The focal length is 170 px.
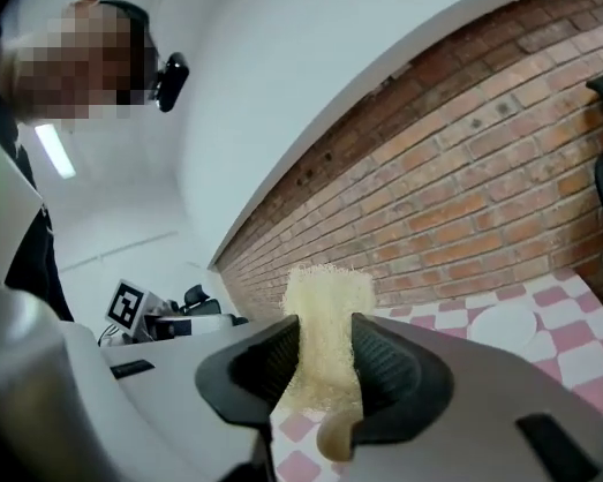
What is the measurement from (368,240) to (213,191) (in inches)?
47.82

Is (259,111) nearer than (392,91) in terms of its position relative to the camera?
No

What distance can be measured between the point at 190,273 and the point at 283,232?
238.8 cm

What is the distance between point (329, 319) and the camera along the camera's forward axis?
0.110m

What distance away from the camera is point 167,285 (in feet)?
7.813

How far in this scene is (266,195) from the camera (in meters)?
1.021

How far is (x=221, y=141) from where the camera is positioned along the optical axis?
964 millimetres

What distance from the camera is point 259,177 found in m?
0.760

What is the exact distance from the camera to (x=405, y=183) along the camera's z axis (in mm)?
462

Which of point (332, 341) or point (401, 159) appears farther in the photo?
point (401, 159)

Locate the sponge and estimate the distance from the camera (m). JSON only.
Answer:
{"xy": [324, 341], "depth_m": 0.101}

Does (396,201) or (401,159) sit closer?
(401,159)

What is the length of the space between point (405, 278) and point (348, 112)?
0.626 meters

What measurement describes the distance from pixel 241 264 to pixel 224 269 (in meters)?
0.800

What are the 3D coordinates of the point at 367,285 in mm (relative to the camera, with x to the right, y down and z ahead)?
(49, 34, 125)

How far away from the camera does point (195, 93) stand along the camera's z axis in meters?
1.180

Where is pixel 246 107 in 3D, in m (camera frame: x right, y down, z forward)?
(-0.278, -0.623, 0.692)

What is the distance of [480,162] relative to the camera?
0.290 meters
